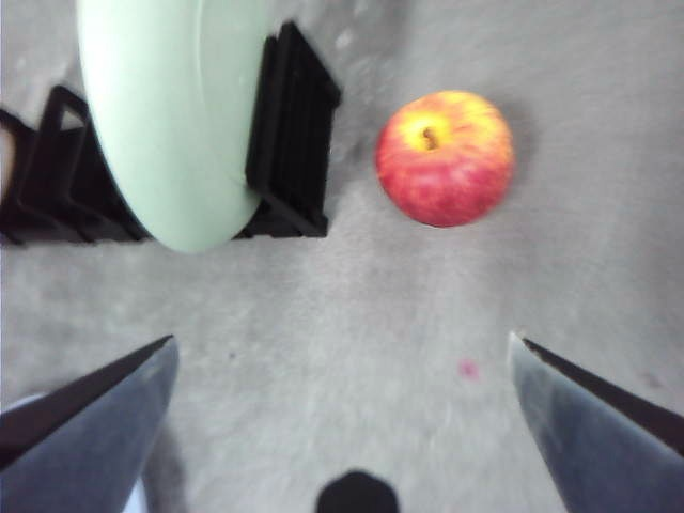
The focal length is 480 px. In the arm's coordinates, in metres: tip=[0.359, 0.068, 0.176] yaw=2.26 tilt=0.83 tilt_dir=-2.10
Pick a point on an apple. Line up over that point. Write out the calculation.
Apple: pixel (445, 159)
Where the gripper would land: (446, 404)
Offset right in the picture ~ 0.019 m
Offset up in the picture ~ 0.115 m
Picture right, in the arm's axes = (cos(yaw), sin(yaw)) = (cos(2.26), sin(2.26)) = (-0.636, 0.772)
Picture up, in the arm's axes = (-sin(yaw), cos(yaw)) = (-0.772, -0.636)
Move = offset right * picture right + offset up * picture up = 0.019 * (-0.636, 0.772) + 0.115 * (-0.772, -0.636) = (-0.101, -0.058) m
New position = tip + move = (0.359, 0.068) + (-0.101, -0.058) = (0.258, 0.010) m
Length of the move = sqrt((-0.101)**2 + (-0.058)**2) = 0.116 m
Lined up to begin with (within 0.02 m)? 0.116 >= 0.02, so no
